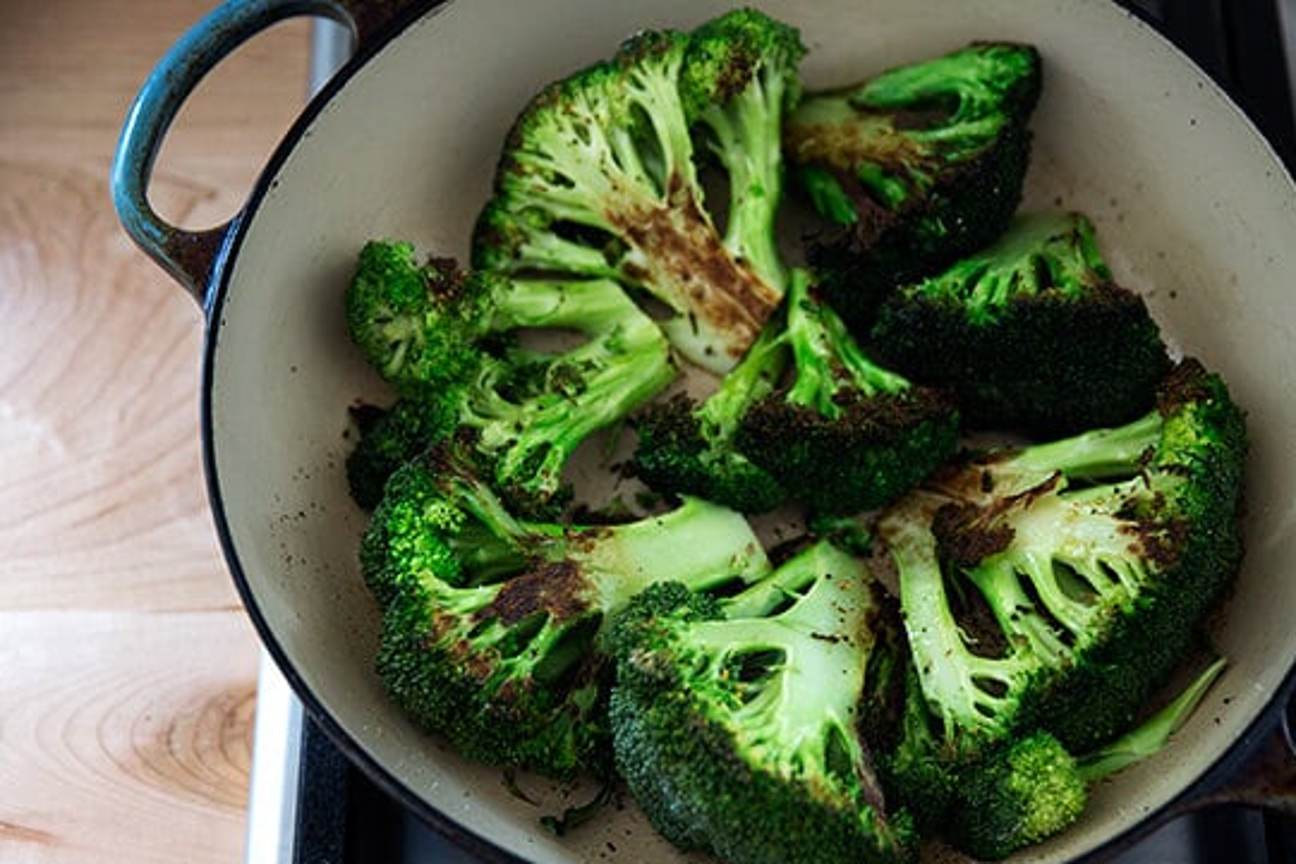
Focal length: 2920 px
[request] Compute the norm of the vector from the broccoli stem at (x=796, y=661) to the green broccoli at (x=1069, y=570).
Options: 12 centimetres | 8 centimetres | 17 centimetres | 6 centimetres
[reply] 8 centimetres
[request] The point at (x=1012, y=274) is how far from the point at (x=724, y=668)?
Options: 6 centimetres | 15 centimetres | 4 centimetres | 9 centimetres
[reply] 15 centimetres
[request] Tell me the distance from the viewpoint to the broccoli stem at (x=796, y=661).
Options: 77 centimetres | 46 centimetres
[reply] 77 centimetres
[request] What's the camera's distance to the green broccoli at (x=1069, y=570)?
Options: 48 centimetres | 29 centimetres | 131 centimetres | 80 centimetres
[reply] 80 centimetres
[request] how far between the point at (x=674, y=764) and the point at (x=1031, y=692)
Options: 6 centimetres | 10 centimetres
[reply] 10 centimetres
